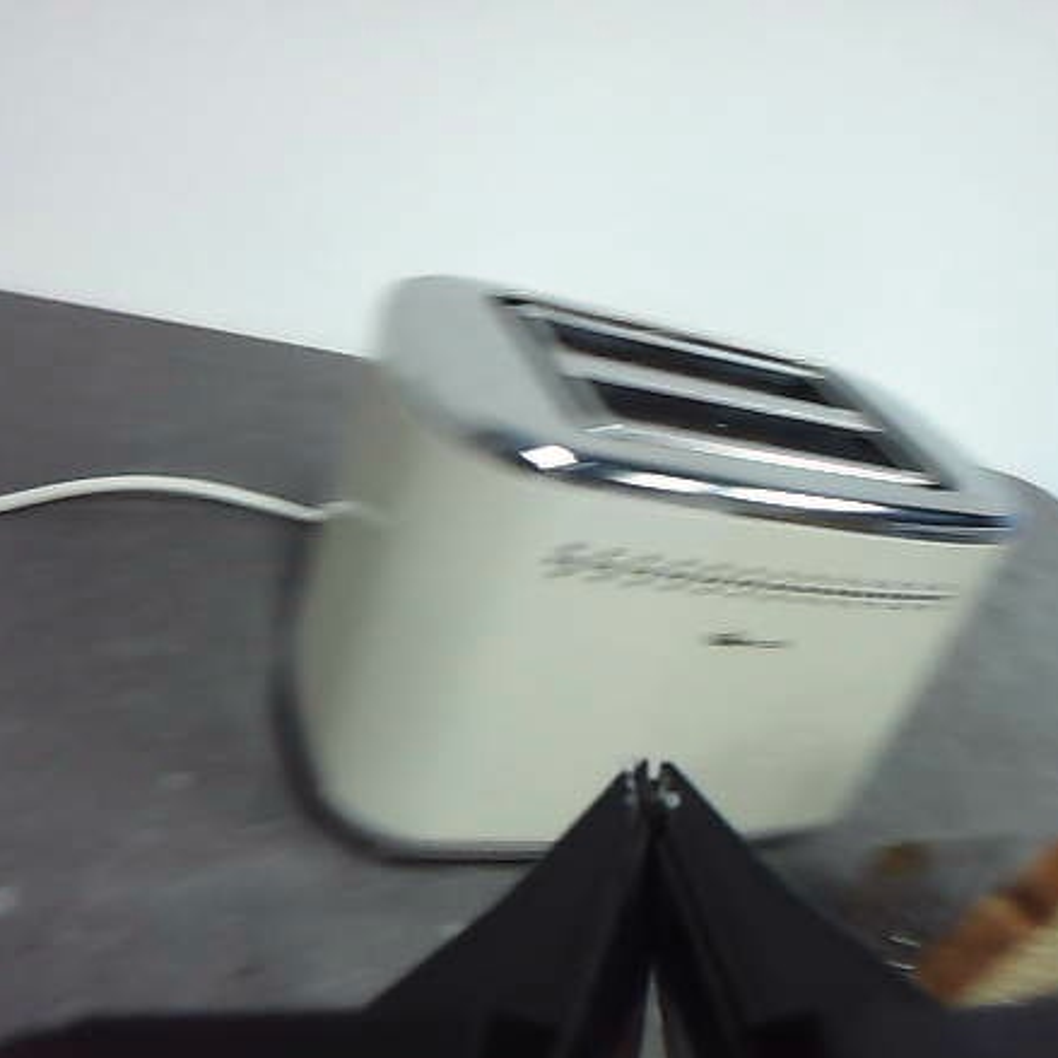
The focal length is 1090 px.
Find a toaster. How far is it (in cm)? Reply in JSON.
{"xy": [618, 541], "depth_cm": 33.3}
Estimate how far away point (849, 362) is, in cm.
99.0
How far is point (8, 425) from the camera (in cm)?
55.5
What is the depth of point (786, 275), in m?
0.91
